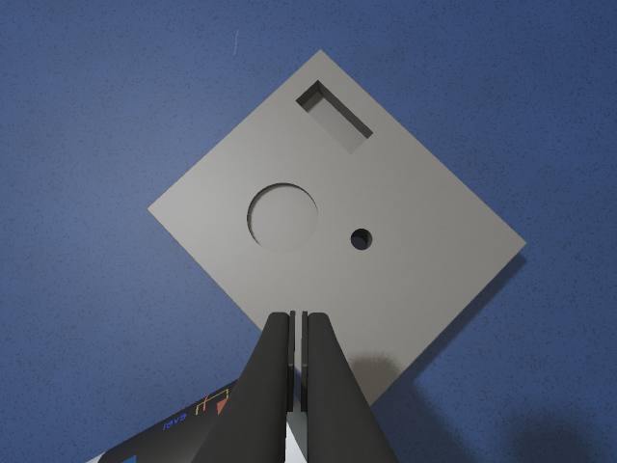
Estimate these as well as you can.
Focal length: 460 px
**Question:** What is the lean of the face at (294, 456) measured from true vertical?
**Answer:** 87°

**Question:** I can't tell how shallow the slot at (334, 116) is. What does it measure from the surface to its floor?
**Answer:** 1.4 cm

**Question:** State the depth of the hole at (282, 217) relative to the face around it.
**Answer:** 0.5 cm

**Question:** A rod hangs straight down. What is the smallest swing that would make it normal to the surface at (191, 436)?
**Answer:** 46°

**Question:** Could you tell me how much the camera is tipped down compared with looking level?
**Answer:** 81°

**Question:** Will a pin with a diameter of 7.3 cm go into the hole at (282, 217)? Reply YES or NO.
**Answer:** NO

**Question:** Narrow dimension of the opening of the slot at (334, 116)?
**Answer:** 1.7 cm

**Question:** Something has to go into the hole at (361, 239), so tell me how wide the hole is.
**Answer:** 1.1 cm

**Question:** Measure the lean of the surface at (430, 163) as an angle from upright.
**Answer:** 90°

